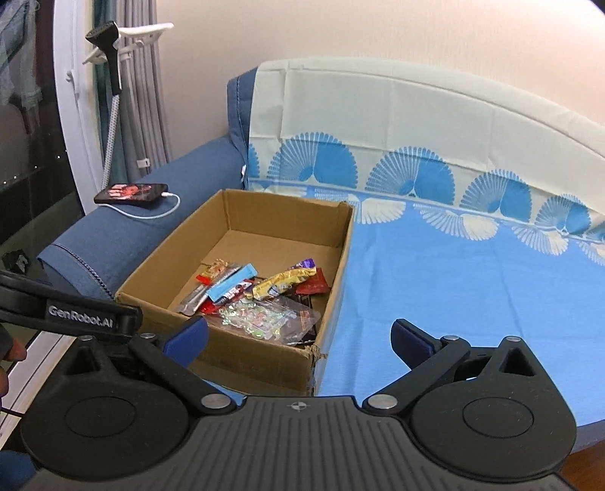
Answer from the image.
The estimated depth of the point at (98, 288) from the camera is 0.34 meters.
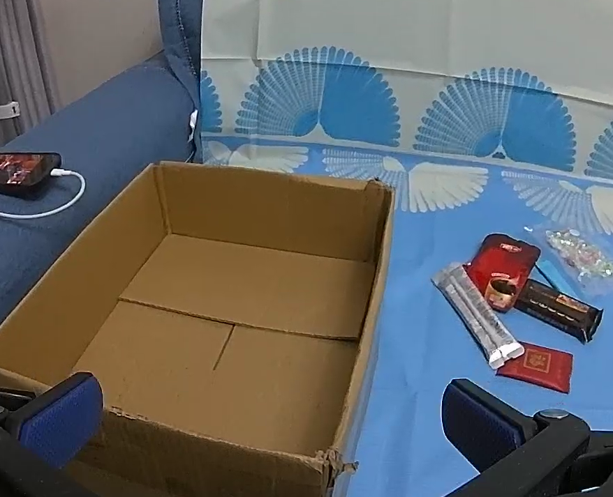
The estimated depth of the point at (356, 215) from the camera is 0.58 meters.
